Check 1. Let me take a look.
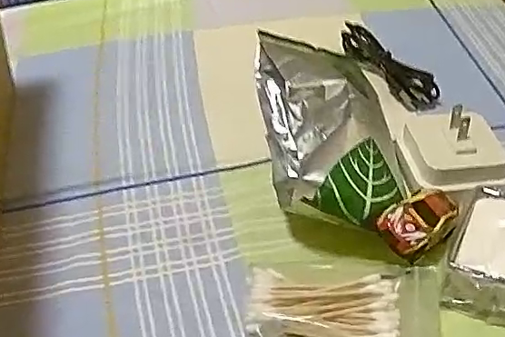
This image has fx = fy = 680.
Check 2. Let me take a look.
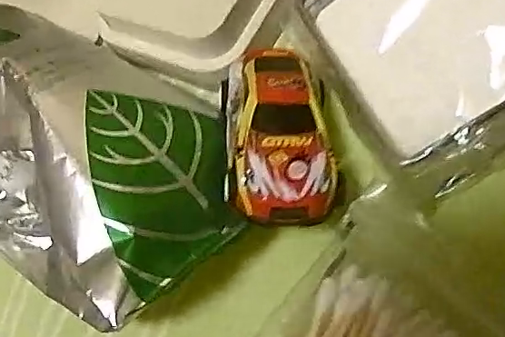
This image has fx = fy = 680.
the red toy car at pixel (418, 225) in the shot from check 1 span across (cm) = 3.0
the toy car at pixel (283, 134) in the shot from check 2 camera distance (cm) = 18.1
